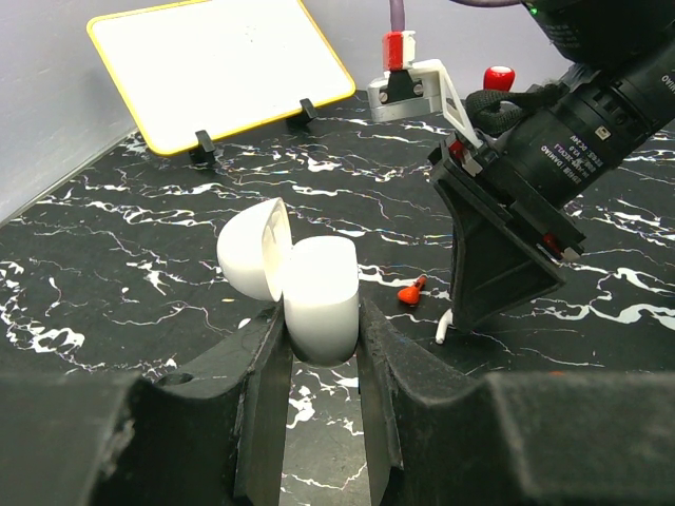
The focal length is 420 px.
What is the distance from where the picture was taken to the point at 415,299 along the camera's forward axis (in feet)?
1.061

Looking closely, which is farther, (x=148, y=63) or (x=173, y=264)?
(x=148, y=63)

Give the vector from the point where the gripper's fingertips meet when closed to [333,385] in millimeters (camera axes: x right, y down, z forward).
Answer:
(5, 69, 132)

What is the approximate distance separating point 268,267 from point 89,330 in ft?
0.933

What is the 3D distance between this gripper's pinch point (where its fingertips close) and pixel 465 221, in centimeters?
12.5

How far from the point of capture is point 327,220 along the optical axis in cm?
41.4

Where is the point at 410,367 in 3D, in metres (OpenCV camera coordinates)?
(0.016, 0.023, 0.084)

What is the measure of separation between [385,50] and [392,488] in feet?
0.701

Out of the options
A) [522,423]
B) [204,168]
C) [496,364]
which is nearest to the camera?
[522,423]

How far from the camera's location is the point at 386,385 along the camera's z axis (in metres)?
0.073

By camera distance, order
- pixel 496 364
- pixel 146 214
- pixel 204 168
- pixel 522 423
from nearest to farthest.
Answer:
pixel 522 423 < pixel 496 364 < pixel 146 214 < pixel 204 168

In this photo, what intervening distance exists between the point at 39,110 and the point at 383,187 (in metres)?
0.422

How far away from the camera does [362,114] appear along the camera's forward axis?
0.594 metres

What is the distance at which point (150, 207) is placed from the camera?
0.449 meters

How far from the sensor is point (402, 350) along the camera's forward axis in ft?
0.309

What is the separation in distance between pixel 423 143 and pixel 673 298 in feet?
1.004

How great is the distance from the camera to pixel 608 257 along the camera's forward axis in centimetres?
35.8

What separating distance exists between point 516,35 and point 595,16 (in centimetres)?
48.1

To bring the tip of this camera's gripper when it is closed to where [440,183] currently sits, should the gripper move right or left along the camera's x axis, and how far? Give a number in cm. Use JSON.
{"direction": "right", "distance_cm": 6.3}

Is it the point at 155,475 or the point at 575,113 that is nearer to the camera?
the point at 155,475

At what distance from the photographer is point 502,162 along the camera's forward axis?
0.215 meters

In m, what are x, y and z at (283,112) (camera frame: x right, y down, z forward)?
(-0.061, -0.189, 0.542)

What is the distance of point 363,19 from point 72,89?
423 mm

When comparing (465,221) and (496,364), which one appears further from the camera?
(496,364)

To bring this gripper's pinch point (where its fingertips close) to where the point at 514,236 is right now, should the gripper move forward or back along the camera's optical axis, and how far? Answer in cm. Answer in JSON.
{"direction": "forward", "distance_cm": 8.0}

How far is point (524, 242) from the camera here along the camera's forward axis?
0.231 metres

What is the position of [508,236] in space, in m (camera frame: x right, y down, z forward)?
(0.100, -0.011, 0.231)
